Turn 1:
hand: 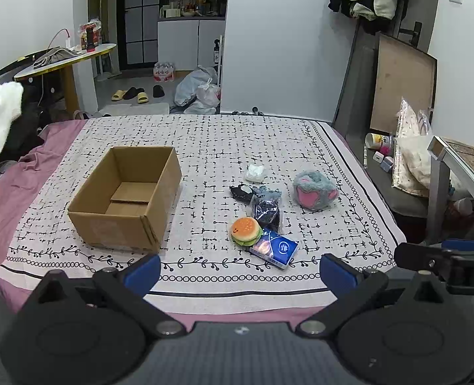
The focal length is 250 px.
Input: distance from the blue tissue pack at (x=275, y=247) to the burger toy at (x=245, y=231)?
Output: Best guess: 5.9 cm.
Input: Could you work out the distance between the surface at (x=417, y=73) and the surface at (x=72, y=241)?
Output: 129.0 cm or so.
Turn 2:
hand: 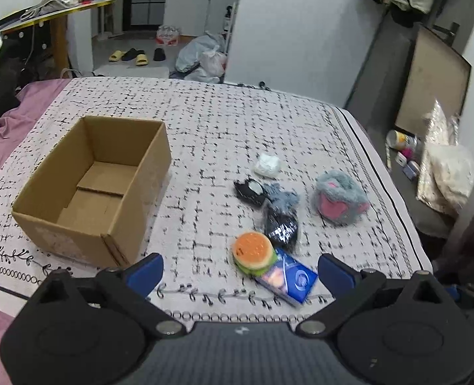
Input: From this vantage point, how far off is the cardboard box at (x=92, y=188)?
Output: It's about 34.3 cm away.
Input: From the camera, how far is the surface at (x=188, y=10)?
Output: 208.0 cm or so.
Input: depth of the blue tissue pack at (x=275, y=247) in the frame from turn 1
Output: The blue tissue pack at (x=275, y=247) in the frame from turn 1 sits about 41.6 cm away.
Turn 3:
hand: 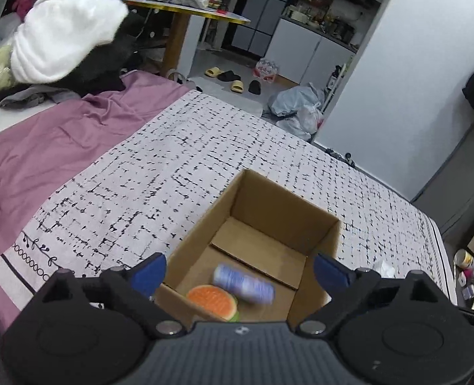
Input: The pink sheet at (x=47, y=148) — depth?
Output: Roughly 37.5 cm from the viewpoint.
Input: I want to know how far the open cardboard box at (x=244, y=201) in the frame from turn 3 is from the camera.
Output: 36.5 cm.
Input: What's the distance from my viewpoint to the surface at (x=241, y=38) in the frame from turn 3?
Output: 285.4 cm, roughly.
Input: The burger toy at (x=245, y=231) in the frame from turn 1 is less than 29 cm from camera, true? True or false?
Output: False.
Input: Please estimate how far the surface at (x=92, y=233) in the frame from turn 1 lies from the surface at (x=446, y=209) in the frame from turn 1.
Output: Close to 84.0 cm.
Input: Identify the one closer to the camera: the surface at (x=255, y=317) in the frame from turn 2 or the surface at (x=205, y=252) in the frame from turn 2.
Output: The surface at (x=255, y=317) in the frame from turn 2 is closest.
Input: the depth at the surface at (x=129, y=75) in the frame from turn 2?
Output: Its depth is about 159.3 cm.
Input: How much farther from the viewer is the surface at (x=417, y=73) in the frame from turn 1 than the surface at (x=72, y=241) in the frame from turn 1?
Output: About 35.8 cm.
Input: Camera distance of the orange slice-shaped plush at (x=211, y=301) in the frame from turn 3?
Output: Estimated at 25.1 cm.
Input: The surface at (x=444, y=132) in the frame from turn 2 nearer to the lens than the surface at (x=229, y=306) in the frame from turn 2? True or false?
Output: False.
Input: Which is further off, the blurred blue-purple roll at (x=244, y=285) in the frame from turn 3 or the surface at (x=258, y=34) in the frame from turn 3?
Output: Probably the surface at (x=258, y=34) in the frame from turn 3.
